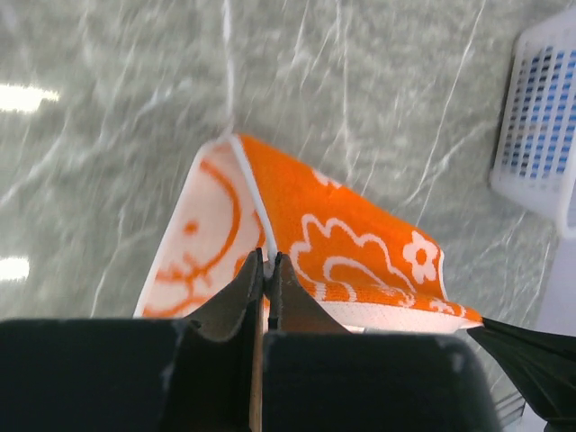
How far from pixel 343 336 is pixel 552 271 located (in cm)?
78.3

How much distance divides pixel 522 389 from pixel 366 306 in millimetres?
172

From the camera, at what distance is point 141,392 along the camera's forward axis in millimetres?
30

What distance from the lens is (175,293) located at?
0.904 ft

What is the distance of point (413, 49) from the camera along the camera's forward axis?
33.9 centimetres

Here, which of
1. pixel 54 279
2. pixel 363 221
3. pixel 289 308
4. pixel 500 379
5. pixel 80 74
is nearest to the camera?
pixel 289 308

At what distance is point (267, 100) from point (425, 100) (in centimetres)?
18.4

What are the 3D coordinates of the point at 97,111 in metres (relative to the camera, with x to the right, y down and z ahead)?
(-0.120, -0.068, 0.221)

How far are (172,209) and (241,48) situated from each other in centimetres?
12.9

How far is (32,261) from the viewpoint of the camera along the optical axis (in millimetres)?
223

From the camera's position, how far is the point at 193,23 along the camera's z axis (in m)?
0.24

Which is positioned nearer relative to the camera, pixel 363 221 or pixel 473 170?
pixel 363 221

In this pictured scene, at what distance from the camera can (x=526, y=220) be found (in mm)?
536

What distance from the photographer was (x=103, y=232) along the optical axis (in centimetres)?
24.0

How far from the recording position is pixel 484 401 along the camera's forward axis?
0.03m

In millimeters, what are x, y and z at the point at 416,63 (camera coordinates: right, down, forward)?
(128, -153, 345)

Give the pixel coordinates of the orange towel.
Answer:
(342, 243)

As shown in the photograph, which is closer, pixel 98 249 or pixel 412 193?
pixel 98 249
